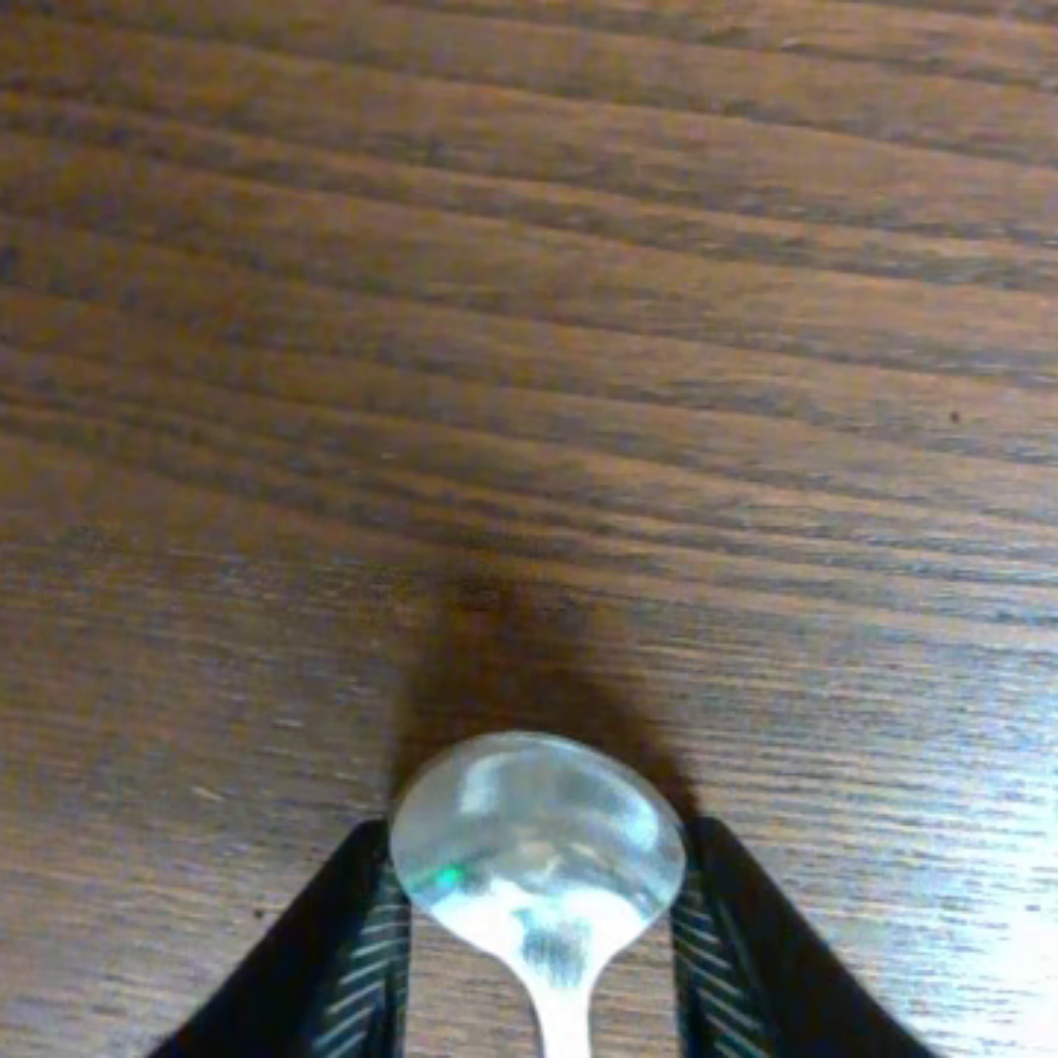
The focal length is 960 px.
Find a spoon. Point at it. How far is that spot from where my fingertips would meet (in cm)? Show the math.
Where the fingertips would meet: at (541, 868), depth ~ 9.5 cm
Spoon: at (536, 839), depth ~ 8.7 cm
Forward = object depth - fingertip depth = 8.7 - 9.5 = -0.8 cm
Right of the fingertips ~ 0.0 cm
Down from the fingertips ~ -0.6 cm
Distance = sqrt(forward**2 + right**2 + down**2) = sqrt((-0.8)**2 + 0.0**2 + (-0.6)**2) = 1.0 cm
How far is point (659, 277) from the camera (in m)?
0.08
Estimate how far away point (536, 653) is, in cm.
9.3
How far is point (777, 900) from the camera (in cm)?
7.4
